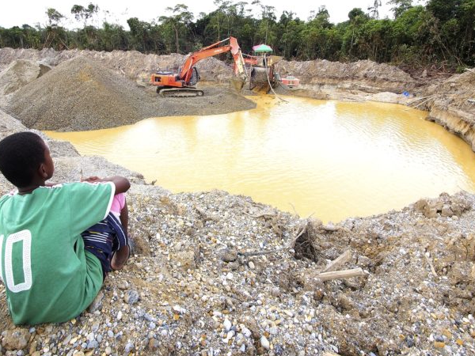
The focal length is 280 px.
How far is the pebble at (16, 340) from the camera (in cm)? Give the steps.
Endpoints: (2, 338), (29, 338)
Actual size: about 14.3 cm
Size in pixels = 29 - 2 = 27 px
Depth = focal length * actual size / size in pixels = 280 * 14.3 / 27 = 148.3 cm
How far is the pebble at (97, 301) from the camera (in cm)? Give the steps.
Endpoints: (103, 291), (89, 312)
Actual size: about 15.2 cm
Size in pixels = sqrt((103 - 89)^2 + (312 - 291)^2) = 25 px
Depth = focal length * actual size / size in pixels = 280 * 15.2 / 25 = 170.2 cm
